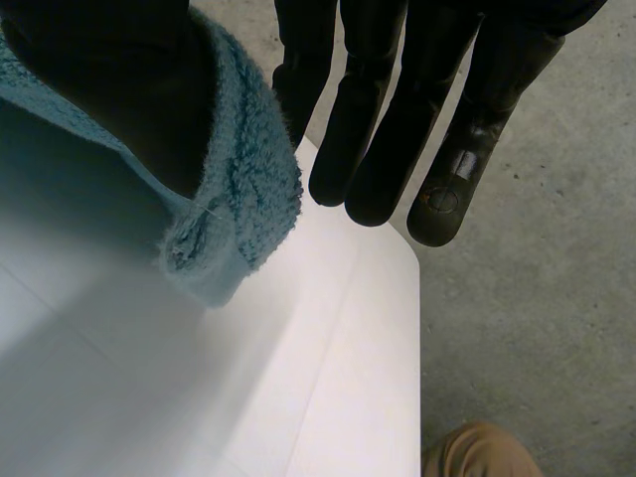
| nearer to lens (the point at (181, 327) / the point at (591, 313)) | point at (181, 327) |
| the point at (533, 268) vs the point at (93, 212) depth delta (inches) | 17.6 |
| depth to the point at (83, 308) (inches) | 8.1 |
| more distant of the point at (31, 248) / the point at (260, 432) | point at (260, 432) |
| est. distance the point at (93, 212) to the point at (83, 308) (inches) | 2.7 |
